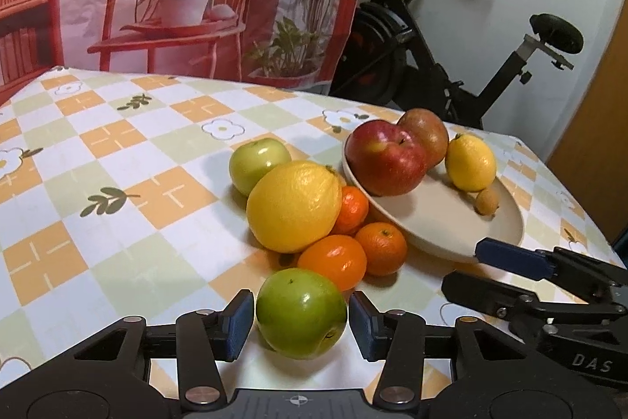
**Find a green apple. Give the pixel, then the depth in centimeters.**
<302, 312>, 12.9 cm

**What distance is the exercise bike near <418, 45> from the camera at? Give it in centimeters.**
102.8

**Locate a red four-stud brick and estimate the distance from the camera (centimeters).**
no red four-stud brick in this image

